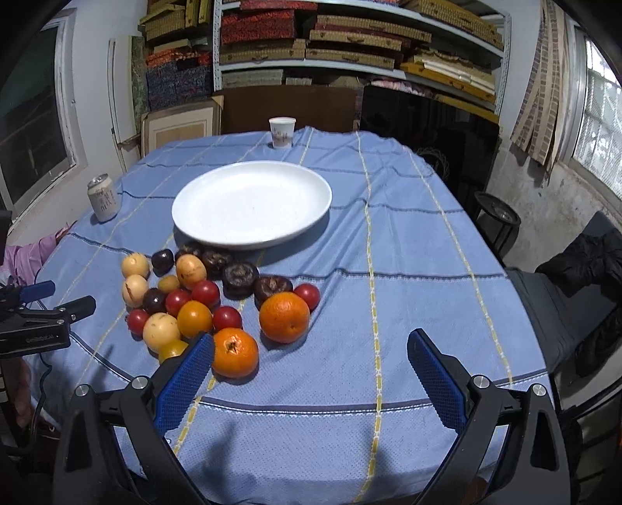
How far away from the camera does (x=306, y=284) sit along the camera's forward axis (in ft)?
0.827

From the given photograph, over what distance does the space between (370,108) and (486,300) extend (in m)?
1.310

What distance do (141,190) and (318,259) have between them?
1.539 ft

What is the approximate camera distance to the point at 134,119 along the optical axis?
1119mm

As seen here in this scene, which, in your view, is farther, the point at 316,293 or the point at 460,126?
the point at 460,126

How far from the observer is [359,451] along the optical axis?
0.147m

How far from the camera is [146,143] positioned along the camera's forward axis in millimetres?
1234

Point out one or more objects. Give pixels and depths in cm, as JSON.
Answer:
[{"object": "bare white plate", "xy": [253, 202], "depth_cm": 38.9}]

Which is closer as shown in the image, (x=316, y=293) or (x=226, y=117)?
(x=316, y=293)

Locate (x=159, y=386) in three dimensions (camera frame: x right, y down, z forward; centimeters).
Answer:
(-5.3, 4.2, 6.2)

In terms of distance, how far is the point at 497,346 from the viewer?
21.1 cm

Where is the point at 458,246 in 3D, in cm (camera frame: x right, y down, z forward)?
(23.9, -3.1, 34.0)

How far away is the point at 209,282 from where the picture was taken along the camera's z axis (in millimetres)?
242

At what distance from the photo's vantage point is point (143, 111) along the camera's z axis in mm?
1162

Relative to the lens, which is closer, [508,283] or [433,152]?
[508,283]

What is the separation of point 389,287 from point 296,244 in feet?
0.452

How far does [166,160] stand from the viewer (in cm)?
57.3

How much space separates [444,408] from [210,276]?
269mm
